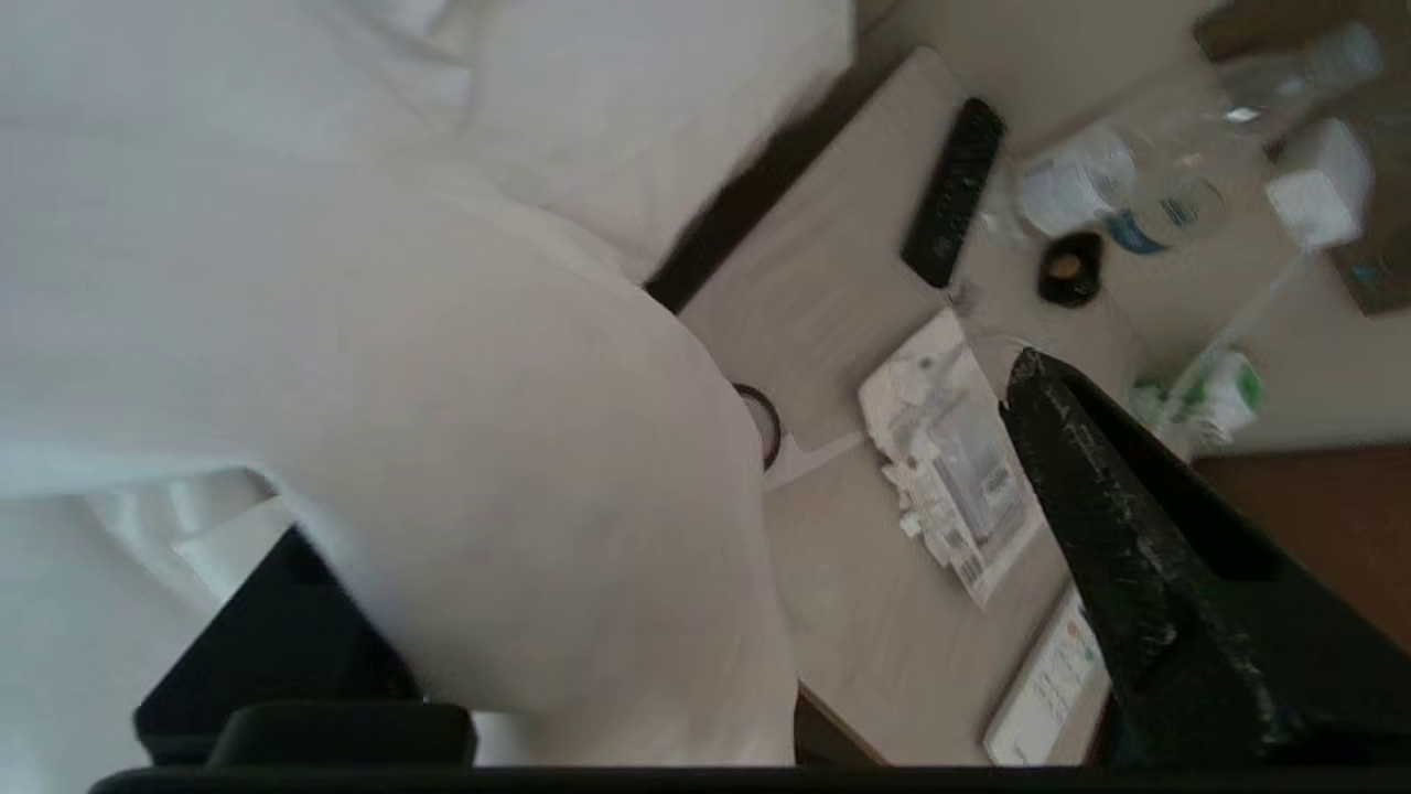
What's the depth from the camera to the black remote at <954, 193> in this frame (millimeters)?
536
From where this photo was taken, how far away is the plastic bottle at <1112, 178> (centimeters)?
49.5
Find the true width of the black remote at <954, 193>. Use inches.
1.7
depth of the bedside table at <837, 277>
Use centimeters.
48.3
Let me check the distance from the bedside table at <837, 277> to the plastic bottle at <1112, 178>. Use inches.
8.3
